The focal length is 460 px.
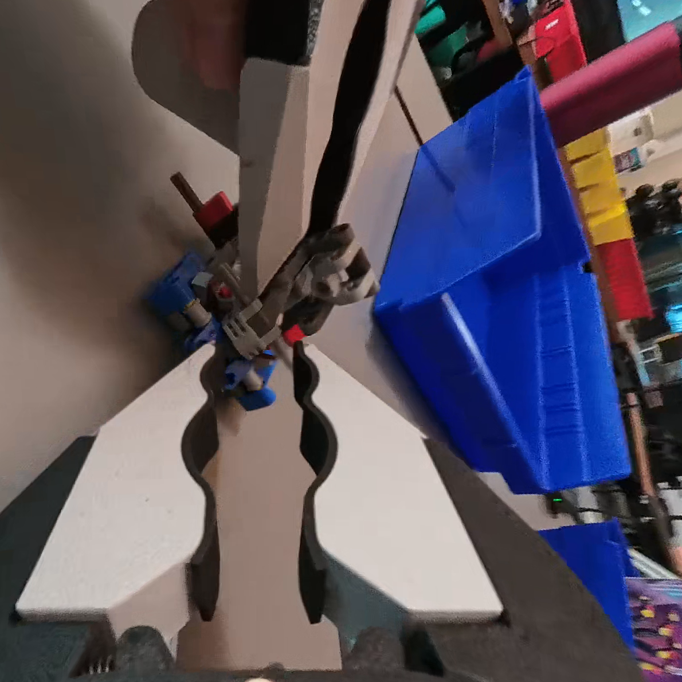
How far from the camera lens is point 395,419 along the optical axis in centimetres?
10.1

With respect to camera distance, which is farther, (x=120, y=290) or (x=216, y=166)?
(x=216, y=166)

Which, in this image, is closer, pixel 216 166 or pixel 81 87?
pixel 81 87

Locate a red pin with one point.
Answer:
[296, 331]

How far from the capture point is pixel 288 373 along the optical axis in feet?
0.73

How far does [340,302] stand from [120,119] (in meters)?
0.11

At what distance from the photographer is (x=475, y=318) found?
1.703 feet

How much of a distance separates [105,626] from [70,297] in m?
0.11

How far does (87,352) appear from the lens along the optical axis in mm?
136

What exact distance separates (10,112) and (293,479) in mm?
173

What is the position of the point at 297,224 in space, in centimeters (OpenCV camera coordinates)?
(-1.3, -3.2, 13.4)

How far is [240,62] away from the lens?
113 millimetres

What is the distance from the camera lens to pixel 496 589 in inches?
2.67

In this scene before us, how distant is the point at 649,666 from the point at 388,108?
532mm

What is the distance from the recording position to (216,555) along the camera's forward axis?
0.15 meters

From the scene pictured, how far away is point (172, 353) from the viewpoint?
16.6cm

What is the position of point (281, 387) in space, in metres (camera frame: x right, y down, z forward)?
(-0.030, 0.023, 0.215)

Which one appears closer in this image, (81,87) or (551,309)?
(81,87)
